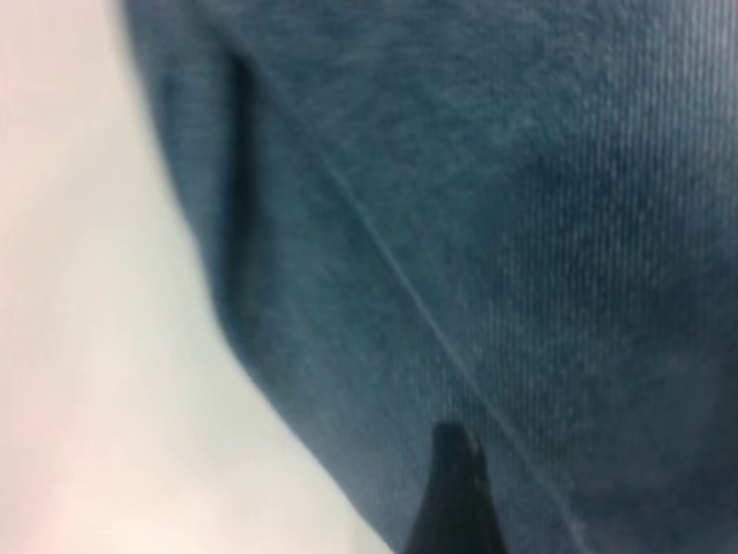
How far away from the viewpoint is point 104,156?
189 mm

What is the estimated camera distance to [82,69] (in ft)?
0.611

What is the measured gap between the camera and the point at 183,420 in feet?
0.647

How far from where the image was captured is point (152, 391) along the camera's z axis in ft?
0.651

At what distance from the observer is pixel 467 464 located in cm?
10.9

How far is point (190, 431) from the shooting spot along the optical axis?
0.197 meters

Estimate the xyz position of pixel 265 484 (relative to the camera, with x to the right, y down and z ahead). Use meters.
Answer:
(-0.027, 0.055, 0.194)

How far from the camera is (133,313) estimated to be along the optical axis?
197 mm

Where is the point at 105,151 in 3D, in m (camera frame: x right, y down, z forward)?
(-0.069, -0.036, 0.189)

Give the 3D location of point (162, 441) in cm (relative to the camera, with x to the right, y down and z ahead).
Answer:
(-5.7, 4.4, 19.9)

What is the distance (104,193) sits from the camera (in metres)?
0.191

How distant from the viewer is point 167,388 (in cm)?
19.7
